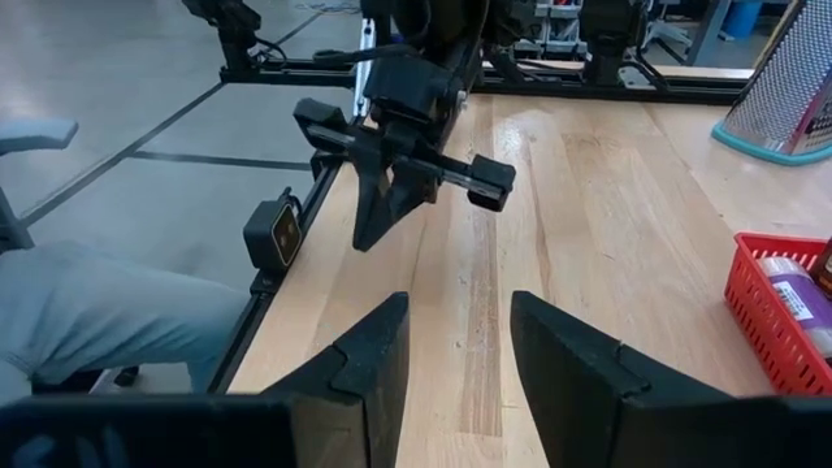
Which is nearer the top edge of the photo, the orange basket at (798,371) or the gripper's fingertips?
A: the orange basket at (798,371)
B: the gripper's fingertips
B
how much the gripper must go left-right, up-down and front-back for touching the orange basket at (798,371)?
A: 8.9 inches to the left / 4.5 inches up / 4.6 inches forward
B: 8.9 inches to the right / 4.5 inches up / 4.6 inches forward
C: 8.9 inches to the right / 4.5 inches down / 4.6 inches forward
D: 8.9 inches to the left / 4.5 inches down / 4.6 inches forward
C
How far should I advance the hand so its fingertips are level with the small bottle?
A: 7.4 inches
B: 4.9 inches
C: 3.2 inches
A
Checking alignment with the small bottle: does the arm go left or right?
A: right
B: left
A
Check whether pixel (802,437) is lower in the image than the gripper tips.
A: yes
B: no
A
